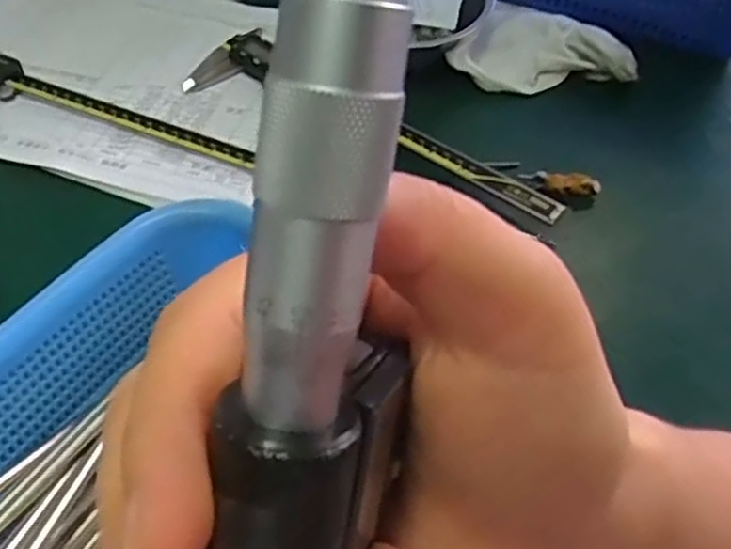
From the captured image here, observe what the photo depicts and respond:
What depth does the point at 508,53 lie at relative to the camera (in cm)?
53.8

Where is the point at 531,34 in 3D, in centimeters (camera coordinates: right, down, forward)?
(12.0, -17.5, 53.7)

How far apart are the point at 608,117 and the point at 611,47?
0.049 m

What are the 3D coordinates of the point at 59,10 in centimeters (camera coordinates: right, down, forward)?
(-24.0, -20.8, 56.7)

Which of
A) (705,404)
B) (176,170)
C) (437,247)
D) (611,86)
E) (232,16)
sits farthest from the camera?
(232,16)

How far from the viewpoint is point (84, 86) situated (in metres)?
0.518

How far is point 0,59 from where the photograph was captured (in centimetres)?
51.7

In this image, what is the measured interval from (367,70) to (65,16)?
1.824ft

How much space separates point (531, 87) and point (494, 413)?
434mm

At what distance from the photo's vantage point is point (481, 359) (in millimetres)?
132

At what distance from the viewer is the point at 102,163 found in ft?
1.576

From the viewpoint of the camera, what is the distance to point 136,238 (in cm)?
36.2

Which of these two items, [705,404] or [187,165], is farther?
[187,165]

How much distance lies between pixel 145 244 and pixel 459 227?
27.3cm

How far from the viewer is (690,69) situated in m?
0.546

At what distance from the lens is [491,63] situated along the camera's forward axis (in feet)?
1.771

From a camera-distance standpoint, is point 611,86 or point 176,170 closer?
point 176,170

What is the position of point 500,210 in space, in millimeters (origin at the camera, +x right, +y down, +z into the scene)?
(82, -40, 461)

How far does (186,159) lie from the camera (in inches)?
19.02

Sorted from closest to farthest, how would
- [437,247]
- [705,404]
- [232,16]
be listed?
1. [437,247]
2. [705,404]
3. [232,16]

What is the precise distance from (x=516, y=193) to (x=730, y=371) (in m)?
0.151

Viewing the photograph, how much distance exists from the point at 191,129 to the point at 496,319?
1.333 feet

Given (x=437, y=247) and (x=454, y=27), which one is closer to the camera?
(x=437, y=247)
